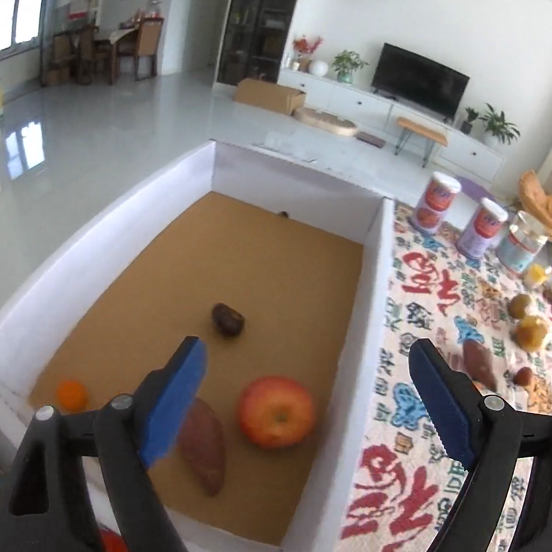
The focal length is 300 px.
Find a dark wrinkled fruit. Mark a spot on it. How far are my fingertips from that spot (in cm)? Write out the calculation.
Where the fingertips would meet: pixel (305, 338), depth ≈ 13.1 cm
Dark wrinkled fruit: pixel (227, 321), depth ≈ 29.0 cm
Ahead = object depth - fingertip depth = 29.0 - 13.1 = 15.9 cm
Right of the fingertips ≈ -7.8 cm
Down from the fingertips ≈ 2.6 cm
Straight-line distance = sqrt(ahead^2 + right^2 + down^2) = sqrt(15.9^2 + (-7.8)^2 + 2.6^2) = 17.9 cm
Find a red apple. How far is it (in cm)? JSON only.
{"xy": [276, 408], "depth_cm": 21.4}
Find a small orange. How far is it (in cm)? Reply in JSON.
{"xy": [72, 395], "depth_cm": 18.6}
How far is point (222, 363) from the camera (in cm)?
27.5
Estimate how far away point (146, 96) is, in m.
2.387
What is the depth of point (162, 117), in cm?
203.5
